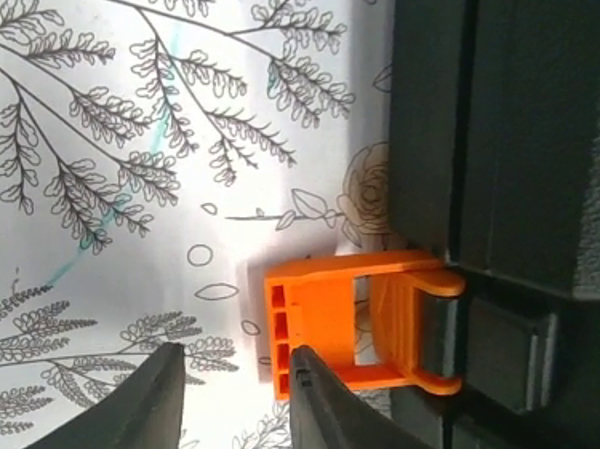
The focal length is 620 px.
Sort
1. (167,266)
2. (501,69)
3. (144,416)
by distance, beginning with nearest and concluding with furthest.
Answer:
1. (144,416)
2. (501,69)
3. (167,266)

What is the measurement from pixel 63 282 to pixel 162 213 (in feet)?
0.090

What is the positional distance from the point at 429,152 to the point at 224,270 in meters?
0.056

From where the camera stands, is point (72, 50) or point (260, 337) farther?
point (260, 337)

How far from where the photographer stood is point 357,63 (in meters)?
0.159

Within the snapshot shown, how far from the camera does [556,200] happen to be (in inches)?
4.62

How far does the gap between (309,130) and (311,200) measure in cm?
1.8

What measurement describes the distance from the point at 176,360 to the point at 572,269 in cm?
8.4

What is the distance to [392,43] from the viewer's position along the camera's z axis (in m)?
0.162

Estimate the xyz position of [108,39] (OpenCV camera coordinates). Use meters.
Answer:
(-0.040, -0.038, 0.129)

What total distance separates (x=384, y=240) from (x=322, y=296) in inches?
1.16

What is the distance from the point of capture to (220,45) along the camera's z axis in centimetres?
14.1

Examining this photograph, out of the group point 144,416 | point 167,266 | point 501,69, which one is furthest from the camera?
point 167,266

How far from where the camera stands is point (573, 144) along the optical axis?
0.373 feet

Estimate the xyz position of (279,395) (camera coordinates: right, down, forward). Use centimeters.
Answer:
(-0.6, 4.6, 16.4)

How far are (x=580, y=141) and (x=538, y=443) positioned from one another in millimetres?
67

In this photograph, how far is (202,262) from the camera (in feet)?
0.498

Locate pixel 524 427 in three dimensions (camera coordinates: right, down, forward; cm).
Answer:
(5.0, 4.6, 14.0)

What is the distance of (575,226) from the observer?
0.115 meters

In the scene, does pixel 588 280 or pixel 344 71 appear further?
pixel 344 71

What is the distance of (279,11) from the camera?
146mm

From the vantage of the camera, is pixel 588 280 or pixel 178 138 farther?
pixel 178 138

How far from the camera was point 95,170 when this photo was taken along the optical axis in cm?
13.4
